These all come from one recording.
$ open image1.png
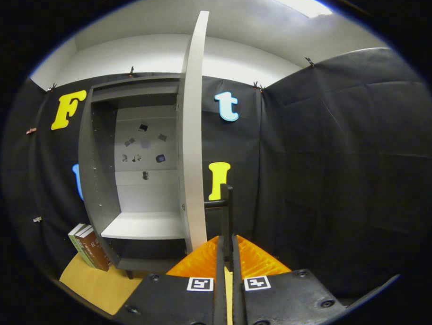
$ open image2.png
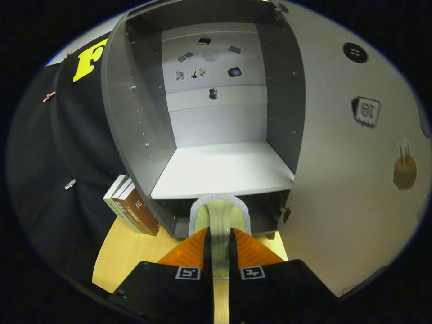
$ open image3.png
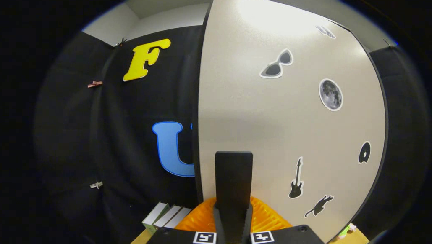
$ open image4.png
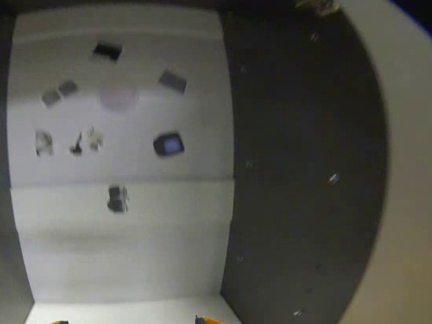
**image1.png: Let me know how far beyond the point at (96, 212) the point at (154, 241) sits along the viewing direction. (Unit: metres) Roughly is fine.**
0.25 m

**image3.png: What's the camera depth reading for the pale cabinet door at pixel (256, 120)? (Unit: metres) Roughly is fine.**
0.15 m

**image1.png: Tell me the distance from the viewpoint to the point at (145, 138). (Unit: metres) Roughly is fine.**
0.73 m

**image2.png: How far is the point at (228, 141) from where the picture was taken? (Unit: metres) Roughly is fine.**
0.55 m

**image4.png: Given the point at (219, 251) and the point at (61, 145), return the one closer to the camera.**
the point at (61, 145)

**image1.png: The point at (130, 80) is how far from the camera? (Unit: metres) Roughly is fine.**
0.41 m

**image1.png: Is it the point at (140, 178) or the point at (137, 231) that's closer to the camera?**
the point at (137, 231)

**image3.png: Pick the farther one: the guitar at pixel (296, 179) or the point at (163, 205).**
the point at (163, 205)

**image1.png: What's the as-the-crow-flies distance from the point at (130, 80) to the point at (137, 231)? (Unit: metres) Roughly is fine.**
0.63 m

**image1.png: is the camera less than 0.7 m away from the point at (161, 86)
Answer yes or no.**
yes

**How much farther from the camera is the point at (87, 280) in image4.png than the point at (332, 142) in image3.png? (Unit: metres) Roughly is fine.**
0.20 m

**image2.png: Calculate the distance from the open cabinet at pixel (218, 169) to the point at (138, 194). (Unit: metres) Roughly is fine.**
0.31 m

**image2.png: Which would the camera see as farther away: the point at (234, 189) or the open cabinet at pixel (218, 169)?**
the open cabinet at pixel (218, 169)

